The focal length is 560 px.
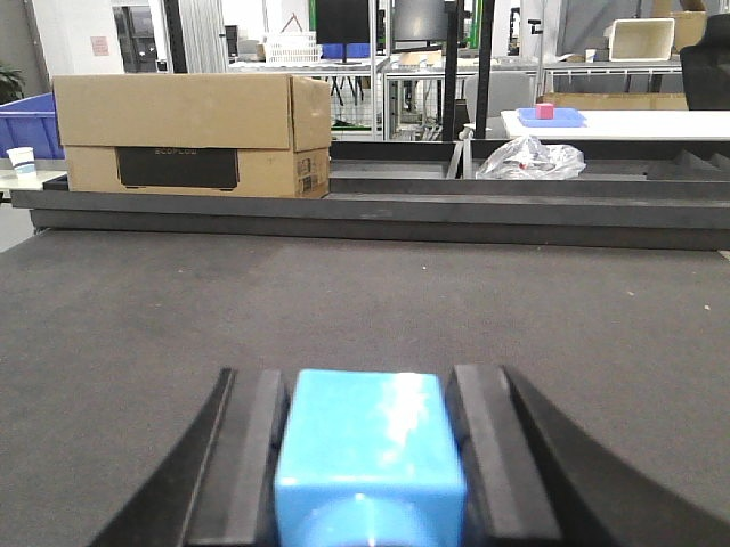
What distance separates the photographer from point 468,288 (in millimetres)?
837

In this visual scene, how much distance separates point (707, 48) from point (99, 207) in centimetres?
264.4

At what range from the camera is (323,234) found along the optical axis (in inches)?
40.95

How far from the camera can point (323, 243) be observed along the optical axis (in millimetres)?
1019

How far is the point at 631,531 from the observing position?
6.4cm

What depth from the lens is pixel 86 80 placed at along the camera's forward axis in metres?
1.020

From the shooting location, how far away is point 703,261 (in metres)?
0.902

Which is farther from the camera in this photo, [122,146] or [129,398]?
[122,146]

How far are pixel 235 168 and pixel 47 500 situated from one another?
0.666 meters

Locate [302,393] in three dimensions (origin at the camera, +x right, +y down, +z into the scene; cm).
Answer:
(-1.1, 2.5, 10.1)

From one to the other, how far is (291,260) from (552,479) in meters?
0.888

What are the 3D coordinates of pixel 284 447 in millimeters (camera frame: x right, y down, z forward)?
(-12, 30, 88)

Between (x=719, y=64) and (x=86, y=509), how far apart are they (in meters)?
2.969

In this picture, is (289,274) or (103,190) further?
(103,190)

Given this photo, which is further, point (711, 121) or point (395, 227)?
point (711, 121)

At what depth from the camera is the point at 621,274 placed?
2.840ft

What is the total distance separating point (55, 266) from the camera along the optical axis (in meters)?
0.960

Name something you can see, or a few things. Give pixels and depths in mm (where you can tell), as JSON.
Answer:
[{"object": "small sky-blue flat-faced block", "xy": [372, 438], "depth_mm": 90}, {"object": "crumpled clear plastic bag", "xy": [527, 158]}, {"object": "small pink cube", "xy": [546, 111]}, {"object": "dark panel", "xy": [178, 169], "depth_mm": 1059}]
